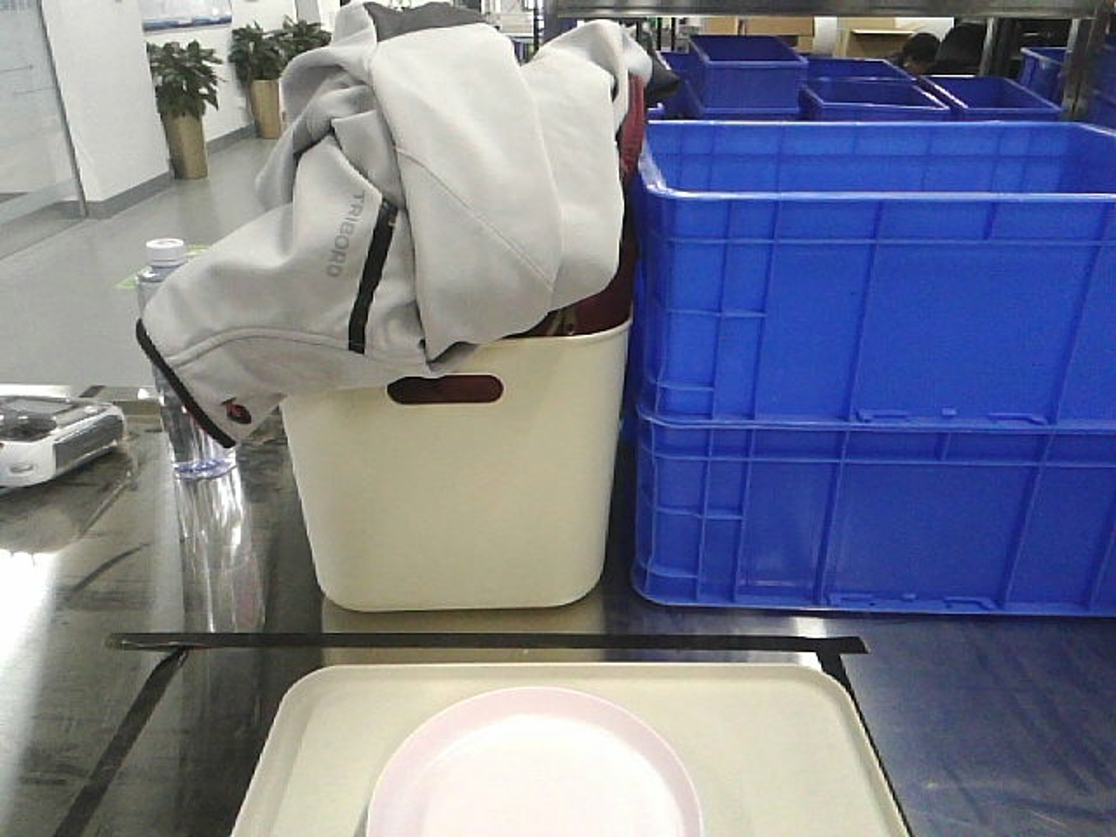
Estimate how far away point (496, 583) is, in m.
0.648
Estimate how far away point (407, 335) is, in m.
0.463
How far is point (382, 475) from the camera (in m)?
0.602
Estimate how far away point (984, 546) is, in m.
0.643
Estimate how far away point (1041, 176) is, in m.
0.812
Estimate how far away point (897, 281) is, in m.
0.563
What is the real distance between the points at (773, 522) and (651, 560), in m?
0.099
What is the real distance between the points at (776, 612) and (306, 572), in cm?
38.5
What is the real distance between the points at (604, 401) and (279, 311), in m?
0.233
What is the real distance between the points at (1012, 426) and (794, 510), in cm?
15.8
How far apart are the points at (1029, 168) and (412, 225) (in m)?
0.656
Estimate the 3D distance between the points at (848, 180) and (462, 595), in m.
0.535
